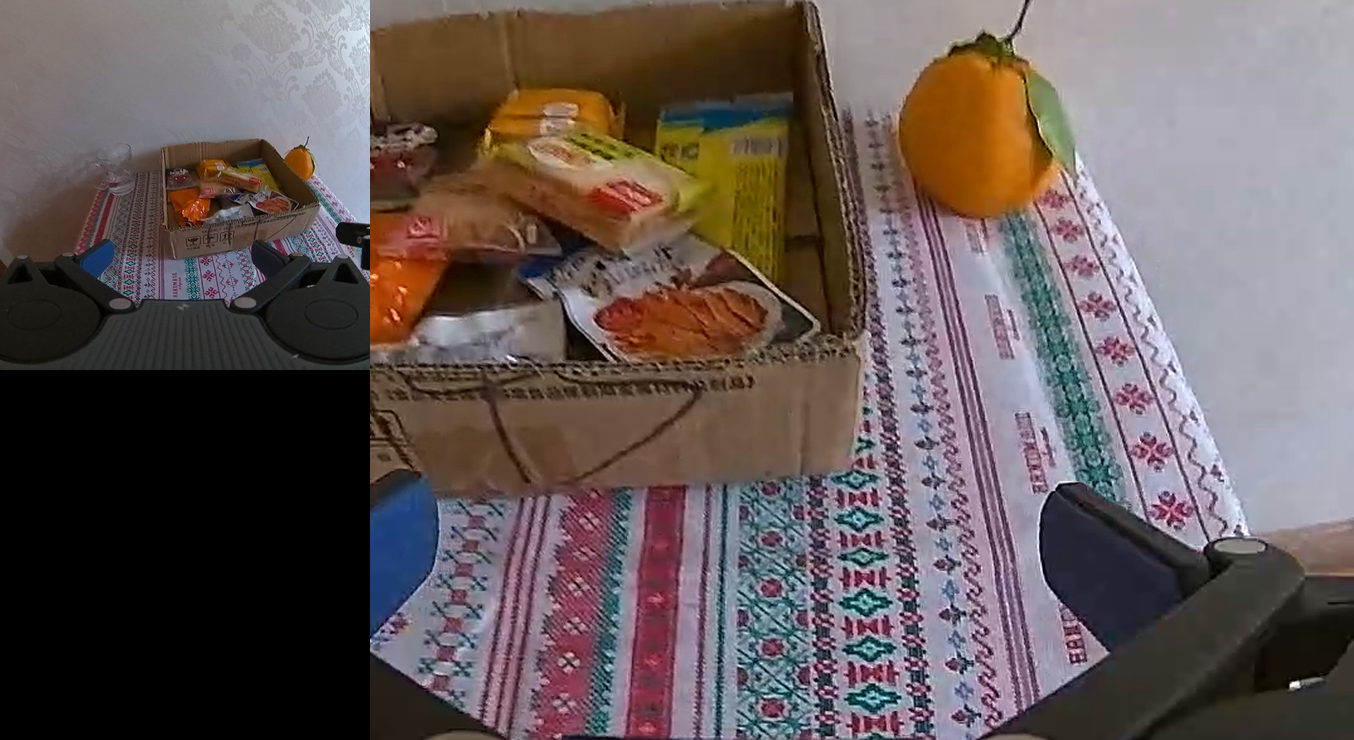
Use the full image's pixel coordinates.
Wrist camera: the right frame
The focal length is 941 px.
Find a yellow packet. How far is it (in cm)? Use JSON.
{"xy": [604, 178], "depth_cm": 37.9}
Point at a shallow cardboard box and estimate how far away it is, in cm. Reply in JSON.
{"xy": [522, 425], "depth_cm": 29.7}
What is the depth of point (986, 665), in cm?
27.3
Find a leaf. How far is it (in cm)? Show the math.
Position in the image: (1050, 118)
Opposite edges: (1034, 72), (1068, 170)
Span in pixels = √((1068 - 1034)² + (170 - 72)²) = 104 px
True span ≈ 4.9 cm
Depth = focal length × true span / span in pixels = 941 × 4.9 / 104 = 44.3 cm
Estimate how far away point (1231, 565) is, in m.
0.087
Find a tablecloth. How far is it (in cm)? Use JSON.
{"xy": [872, 601], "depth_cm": 29.4}
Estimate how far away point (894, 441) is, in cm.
35.0
